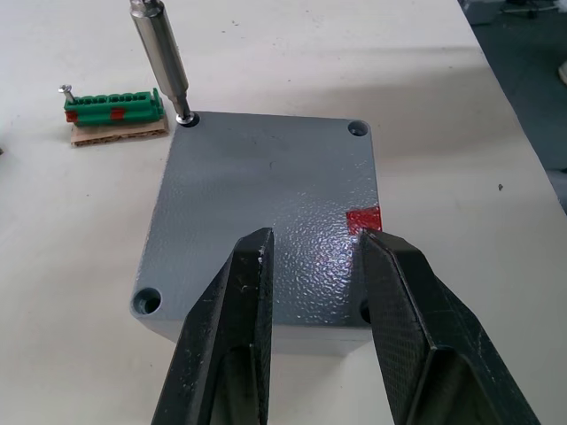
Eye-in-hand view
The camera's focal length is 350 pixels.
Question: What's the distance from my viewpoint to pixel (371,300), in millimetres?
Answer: 92

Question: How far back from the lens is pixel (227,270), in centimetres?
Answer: 8

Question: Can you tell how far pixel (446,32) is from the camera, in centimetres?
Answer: 26

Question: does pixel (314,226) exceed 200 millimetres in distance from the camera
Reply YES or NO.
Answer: NO

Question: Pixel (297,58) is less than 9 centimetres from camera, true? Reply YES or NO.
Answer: NO

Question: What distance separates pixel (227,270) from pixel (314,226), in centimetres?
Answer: 4

